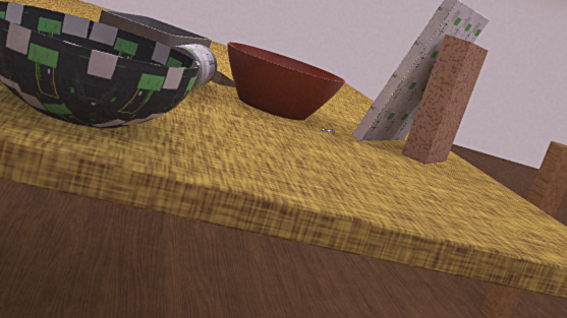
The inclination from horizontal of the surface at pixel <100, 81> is 77 deg.
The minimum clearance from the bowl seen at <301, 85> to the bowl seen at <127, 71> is 197 millimetres.
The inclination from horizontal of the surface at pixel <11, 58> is 74 deg.
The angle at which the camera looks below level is 14 deg.
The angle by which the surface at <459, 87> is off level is 89 deg.
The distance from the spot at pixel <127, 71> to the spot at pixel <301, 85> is 357 millimetres.
